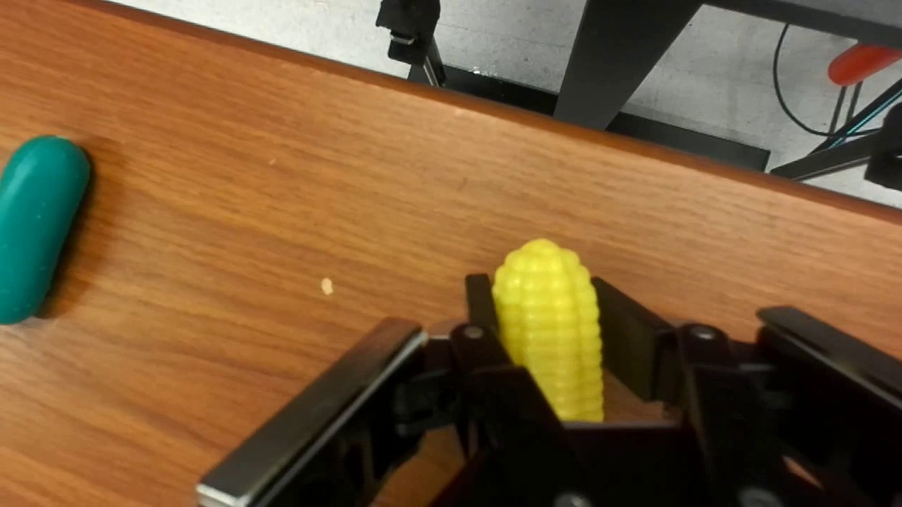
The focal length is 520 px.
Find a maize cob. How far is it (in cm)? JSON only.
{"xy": [553, 331], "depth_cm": 14.4}
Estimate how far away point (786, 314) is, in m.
0.129
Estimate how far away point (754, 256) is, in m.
0.169
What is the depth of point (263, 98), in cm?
19.2
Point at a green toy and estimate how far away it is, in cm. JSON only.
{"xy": [35, 225], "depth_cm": 18.9}
